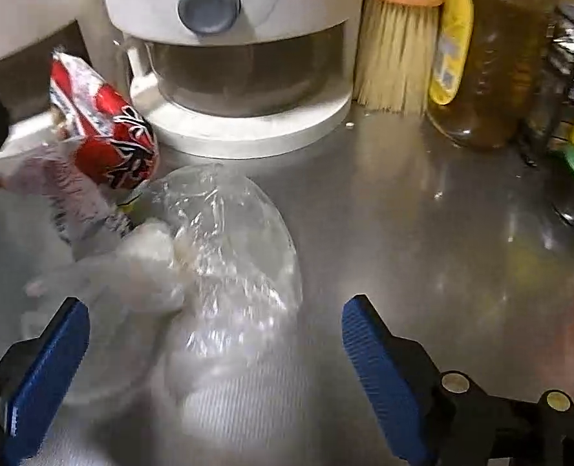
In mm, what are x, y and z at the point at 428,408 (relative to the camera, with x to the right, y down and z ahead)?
(30, 35, 72)

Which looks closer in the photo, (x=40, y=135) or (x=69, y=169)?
(x=69, y=169)

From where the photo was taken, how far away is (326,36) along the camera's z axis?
196mm

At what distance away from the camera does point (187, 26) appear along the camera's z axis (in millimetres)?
148

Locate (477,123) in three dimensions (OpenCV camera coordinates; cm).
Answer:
(12.2, -6.5, 22.3)

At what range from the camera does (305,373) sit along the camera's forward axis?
15.1cm

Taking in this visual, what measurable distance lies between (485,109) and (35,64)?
28.2 centimetres

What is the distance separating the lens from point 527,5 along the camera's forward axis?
0.525 ft

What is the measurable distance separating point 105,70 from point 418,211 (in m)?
0.227

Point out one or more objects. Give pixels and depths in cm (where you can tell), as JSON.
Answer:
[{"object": "pink-handled brush", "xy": [401, 35], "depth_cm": 21.3}, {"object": "wrapper", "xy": [104, 139], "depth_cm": 15.6}, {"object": "crumpled clear plastic bag", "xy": [220, 242]}]

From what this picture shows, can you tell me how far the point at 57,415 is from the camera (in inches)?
5.05

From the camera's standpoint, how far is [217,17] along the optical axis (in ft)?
0.478

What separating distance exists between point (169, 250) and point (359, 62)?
0.181 m

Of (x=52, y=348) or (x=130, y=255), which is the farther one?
(x=130, y=255)

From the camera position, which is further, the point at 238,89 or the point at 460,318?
the point at 238,89

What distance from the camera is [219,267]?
14.9 cm

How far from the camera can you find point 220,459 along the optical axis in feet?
0.417

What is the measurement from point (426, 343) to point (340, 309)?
1.63 inches
